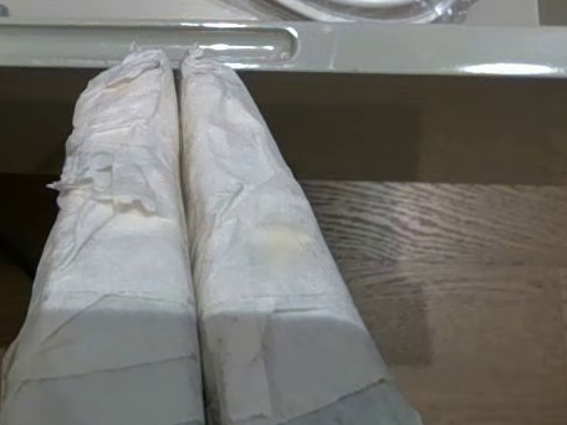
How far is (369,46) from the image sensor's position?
0.269 metres

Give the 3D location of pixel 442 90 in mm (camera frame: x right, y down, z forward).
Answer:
(52, -42, 287)

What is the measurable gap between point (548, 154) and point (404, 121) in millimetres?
88

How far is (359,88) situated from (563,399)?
0.691m

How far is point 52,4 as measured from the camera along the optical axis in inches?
18.21

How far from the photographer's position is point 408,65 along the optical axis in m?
0.270

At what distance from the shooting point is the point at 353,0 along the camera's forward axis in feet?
1.485

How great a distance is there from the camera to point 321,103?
0.297 meters

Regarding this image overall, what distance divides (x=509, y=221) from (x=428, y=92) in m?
0.632

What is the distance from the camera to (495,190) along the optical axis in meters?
0.894

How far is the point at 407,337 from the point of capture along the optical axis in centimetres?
86.6

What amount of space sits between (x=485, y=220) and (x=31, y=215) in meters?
0.468

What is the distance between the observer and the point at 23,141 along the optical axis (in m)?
0.338

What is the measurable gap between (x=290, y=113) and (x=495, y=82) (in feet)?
0.236

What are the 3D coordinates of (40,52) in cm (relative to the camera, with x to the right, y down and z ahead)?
(-7.7, -5.1, 24.7)

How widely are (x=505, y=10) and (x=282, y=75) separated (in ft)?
0.888

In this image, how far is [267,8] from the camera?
47.4 cm

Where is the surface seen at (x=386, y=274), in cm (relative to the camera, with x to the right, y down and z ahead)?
(9.9, 6.0, 87.1)
